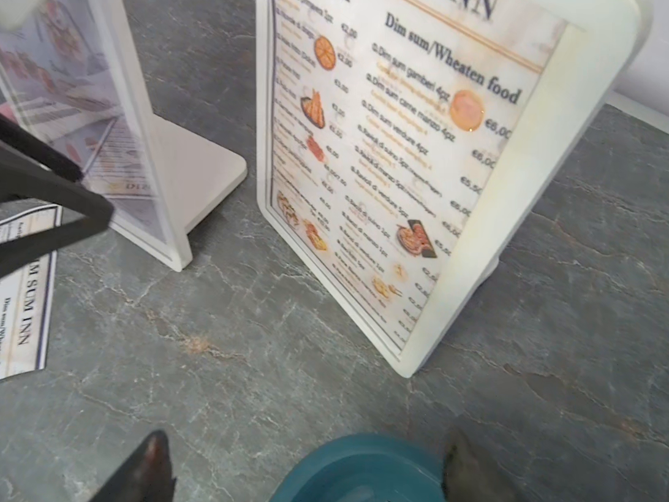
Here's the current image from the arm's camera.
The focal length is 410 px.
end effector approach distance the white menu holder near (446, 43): 9.2cm
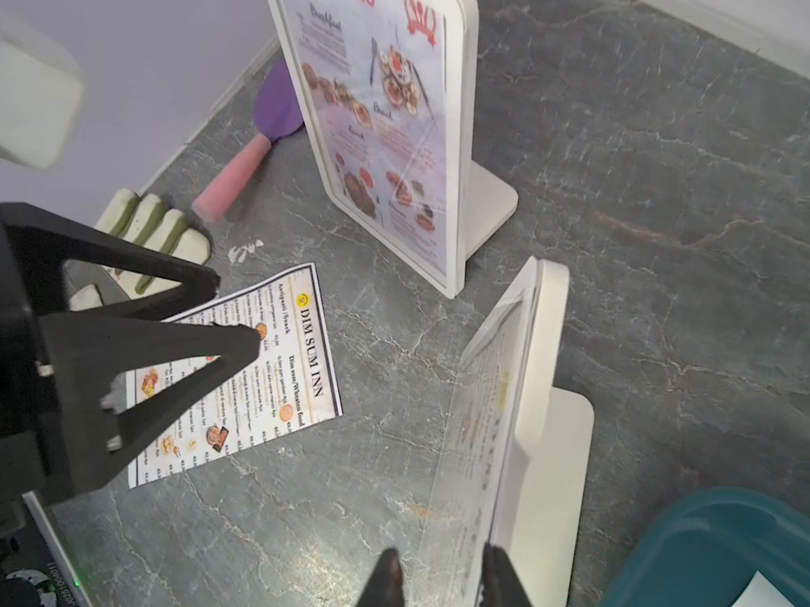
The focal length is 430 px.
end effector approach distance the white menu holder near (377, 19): 19.3cm
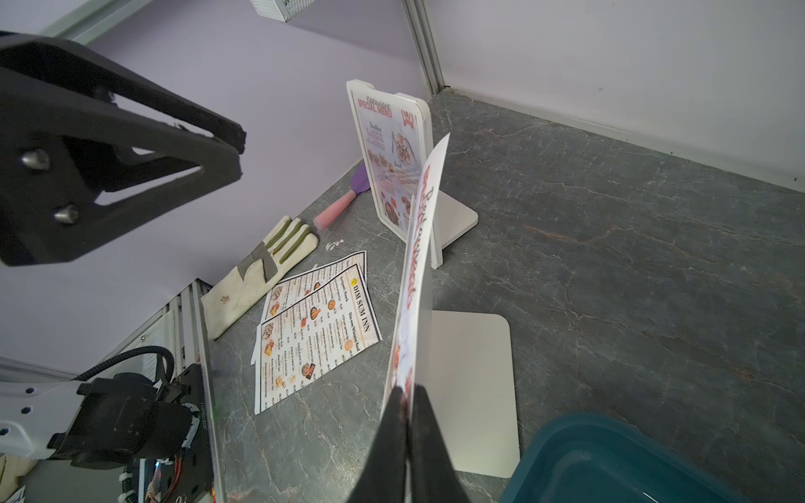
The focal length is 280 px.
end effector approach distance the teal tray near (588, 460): 8.2cm
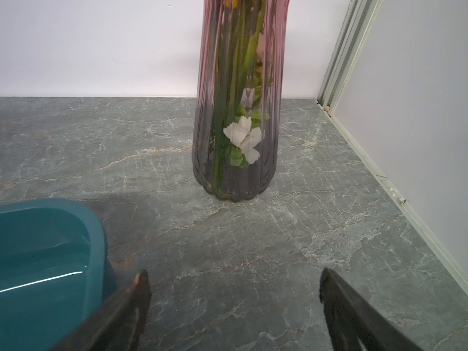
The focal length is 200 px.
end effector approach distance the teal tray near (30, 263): 3.7cm
